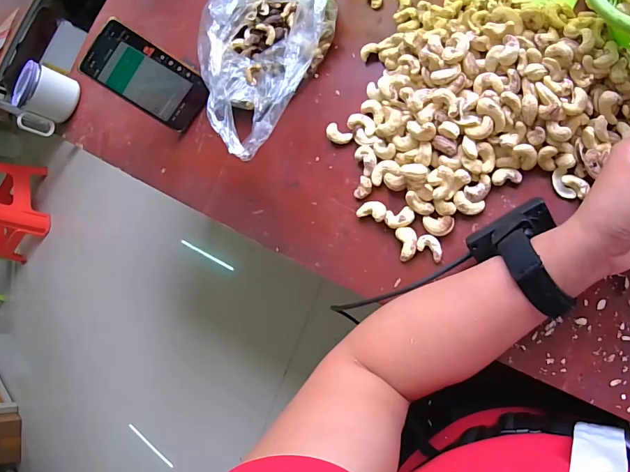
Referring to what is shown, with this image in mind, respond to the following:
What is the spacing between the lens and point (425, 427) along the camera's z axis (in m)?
0.409

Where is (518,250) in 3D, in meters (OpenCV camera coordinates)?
(0.132, 0.009, 0.257)

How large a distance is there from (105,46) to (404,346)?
0.460 meters

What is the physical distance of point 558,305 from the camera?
24.8cm

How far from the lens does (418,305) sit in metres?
0.294

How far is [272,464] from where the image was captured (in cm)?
20.4

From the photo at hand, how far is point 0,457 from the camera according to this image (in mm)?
1391

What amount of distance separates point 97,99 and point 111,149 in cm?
12.9

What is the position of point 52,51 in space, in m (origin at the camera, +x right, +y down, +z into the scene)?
(-1.045, -0.725, 1.343)

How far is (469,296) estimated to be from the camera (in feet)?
0.897

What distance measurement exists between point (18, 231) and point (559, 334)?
188.1cm

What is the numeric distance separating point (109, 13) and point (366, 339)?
0.804 m

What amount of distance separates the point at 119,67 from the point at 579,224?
495mm

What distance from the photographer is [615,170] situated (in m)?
0.219

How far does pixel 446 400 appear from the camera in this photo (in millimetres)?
415

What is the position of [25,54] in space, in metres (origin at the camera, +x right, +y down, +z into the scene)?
(-1.331, -0.825, 1.496)

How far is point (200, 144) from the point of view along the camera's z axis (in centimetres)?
51.4
